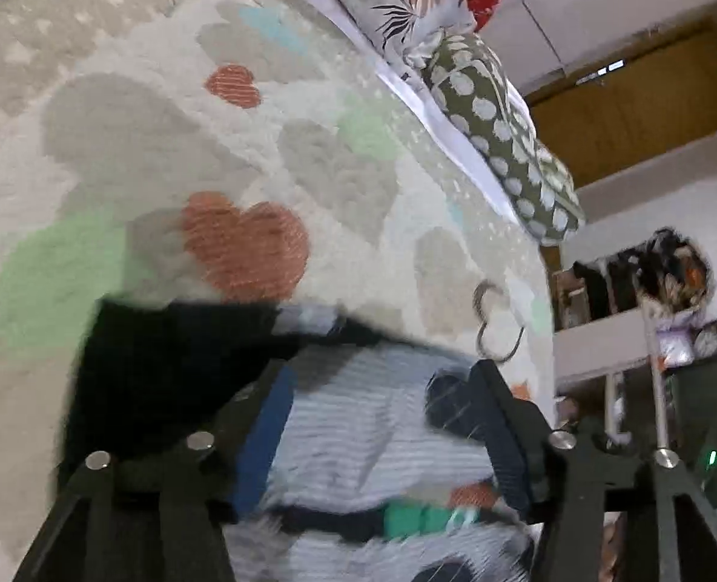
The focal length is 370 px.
The point at column 645, row 118 vs the point at column 290, row 282: is the first one nearer the camera?
1. No 2. Yes
1. No
Relative to the point at column 148, row 325, how far back does the point at column 445, row 208 sit?
1. 25 cm 2. 15 cm
1. 25 cm
How far does the camera sit from the point at column 680, row 287?
1. 264 cm 2. 145 cm
2. 145 cm
